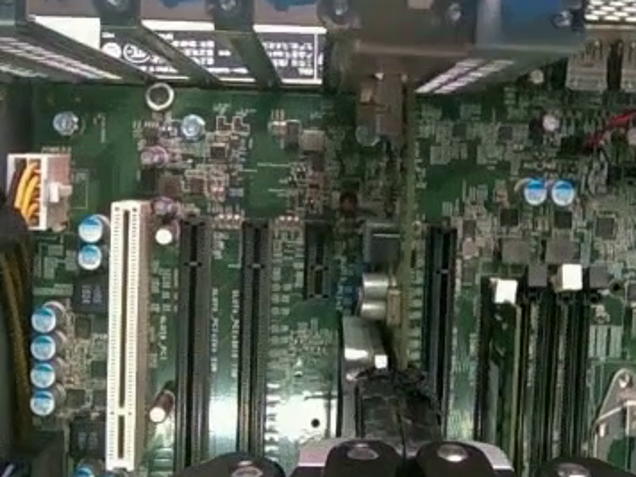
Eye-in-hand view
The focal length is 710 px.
Check whether the distance from the camera to the point at (66, 81) exceeds 10 centimeters.
Answer:
yes
Find the distance between the point at (274, 368) and the point at (204, 36).
Answer:
around 13.4 centimeters
Find the depth of the point at (447, 49).
Answer:
around 12.4 centimeters
Tell me how far into the scene the point at (286, 284) sits, measured from the camera.
Answer:
around 24.0 centimeters
Which of the point at (204, 36) and the point at (192, 136) is at the greater distance from the camera?
Answer:
the point at (192, 136)
